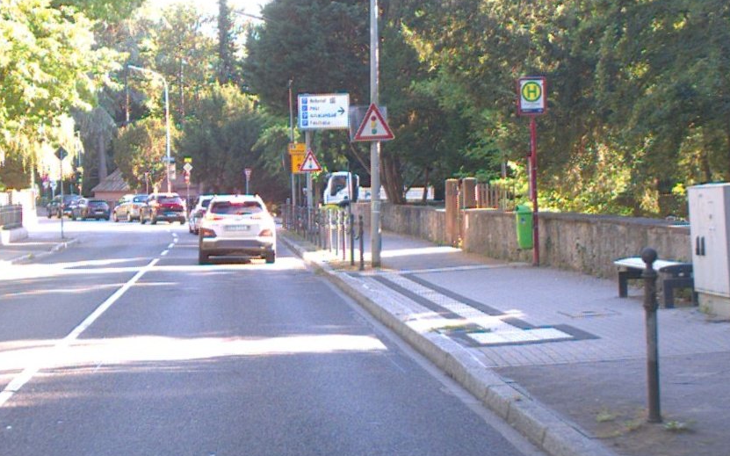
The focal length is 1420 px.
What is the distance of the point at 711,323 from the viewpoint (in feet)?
46.7

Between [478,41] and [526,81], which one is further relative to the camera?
[478,41]

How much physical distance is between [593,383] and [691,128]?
41.3 feet

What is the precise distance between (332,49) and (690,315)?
42.7 m

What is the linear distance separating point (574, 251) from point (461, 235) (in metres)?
13.2

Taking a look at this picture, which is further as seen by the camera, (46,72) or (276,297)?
(46,72)

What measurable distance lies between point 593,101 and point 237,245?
10013 mm

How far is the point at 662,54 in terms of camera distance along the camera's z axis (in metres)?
23.4

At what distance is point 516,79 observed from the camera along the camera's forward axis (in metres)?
29.3

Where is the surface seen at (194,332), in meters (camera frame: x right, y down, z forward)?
(-2.03, 1.19, 16.87)

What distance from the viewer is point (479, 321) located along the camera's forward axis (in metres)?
16.1

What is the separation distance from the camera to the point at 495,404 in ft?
36.2

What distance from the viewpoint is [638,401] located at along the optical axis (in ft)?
33.1

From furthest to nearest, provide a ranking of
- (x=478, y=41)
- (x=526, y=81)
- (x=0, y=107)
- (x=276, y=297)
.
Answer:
(x=0, y=107)
(x=478, y=41)
(x=526, y=81)
(x=276, y=297)

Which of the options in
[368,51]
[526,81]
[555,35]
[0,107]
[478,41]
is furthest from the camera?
[368,51]

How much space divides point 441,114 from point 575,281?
30719 mm

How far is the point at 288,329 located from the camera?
17409mm

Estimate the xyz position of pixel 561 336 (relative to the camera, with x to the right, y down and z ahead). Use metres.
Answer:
(1.91, 1.00, 14.05)

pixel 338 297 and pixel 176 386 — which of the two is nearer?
pixel 176 386

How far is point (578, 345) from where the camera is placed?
43.2ft

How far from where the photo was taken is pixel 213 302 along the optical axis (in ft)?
70.1

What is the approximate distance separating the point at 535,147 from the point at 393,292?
27.6 feet

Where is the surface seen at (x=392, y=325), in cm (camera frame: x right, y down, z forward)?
(33, 114, 1756)
